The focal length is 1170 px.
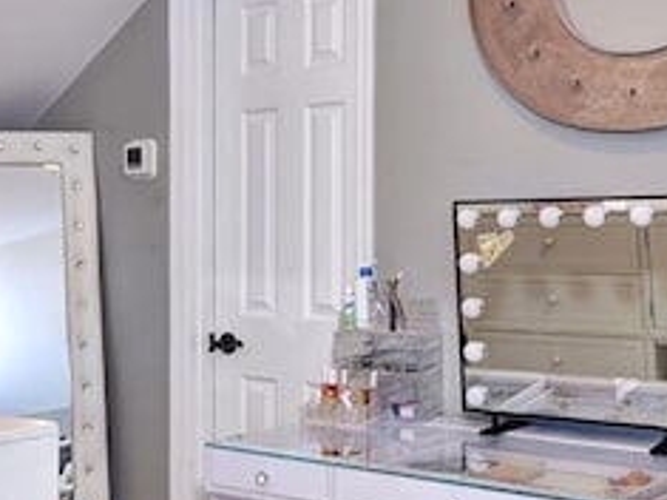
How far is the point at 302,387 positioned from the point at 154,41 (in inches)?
46.5

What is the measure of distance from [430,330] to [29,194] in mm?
1492

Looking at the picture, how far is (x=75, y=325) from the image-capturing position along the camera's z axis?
12.1 ft

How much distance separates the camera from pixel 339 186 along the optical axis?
3.25 meters

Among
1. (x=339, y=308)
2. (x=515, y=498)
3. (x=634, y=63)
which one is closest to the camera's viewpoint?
(x=515, y=498)

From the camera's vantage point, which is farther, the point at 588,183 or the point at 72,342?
the point at 72,342

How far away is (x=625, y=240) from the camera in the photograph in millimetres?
2506

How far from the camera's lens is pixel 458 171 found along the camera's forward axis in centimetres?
293

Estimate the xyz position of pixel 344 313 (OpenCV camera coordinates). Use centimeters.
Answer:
(3, 16, 294)

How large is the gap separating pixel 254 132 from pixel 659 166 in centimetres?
129

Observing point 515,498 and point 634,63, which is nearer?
point 515,498

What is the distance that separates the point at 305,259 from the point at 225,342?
39 cm

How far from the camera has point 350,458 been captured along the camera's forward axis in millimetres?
2446

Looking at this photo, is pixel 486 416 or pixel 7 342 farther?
pixel 7 342

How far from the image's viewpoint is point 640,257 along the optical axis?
8.16 ft

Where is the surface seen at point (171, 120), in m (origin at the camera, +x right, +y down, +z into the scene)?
(-0.50, -0.39, 3.57)

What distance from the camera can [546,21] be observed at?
2.74 m

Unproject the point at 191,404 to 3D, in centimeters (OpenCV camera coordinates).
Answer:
(-44, 48, 355)

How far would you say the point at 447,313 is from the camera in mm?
2937

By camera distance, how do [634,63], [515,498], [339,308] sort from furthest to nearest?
[339,308], [634,63], [515,498]

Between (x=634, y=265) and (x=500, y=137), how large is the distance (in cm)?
52

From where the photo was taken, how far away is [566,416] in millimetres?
2622

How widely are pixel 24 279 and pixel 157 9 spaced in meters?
0.94
